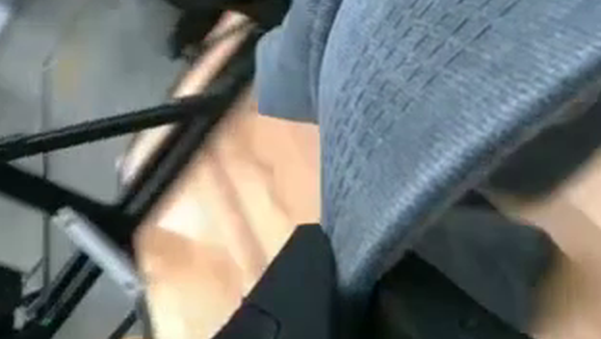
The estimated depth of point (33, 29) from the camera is 15 ft.
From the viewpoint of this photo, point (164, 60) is 10 ft away.
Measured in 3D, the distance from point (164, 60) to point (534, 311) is 10 ft.
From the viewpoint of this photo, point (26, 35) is 15 ft away.
